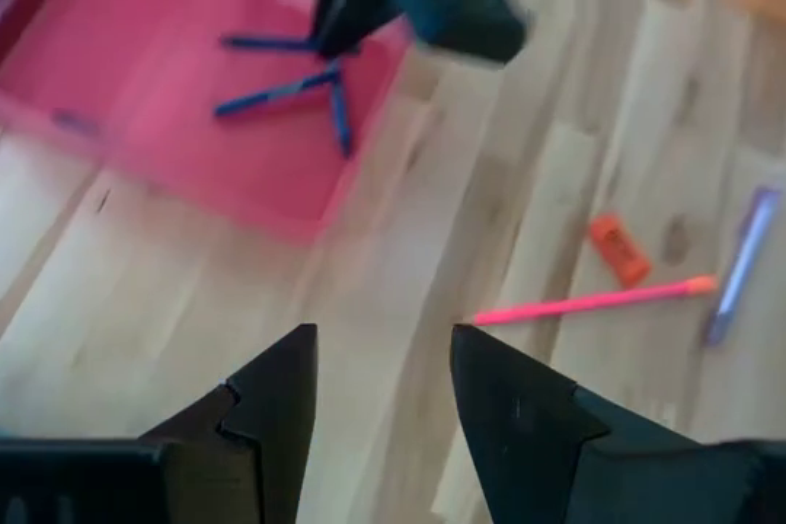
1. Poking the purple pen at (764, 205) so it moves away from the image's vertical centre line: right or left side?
left
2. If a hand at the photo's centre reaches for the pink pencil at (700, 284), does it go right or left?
right
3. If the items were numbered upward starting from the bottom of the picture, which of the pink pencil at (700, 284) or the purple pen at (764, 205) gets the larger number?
the purple pen
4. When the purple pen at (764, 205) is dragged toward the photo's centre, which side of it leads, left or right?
left
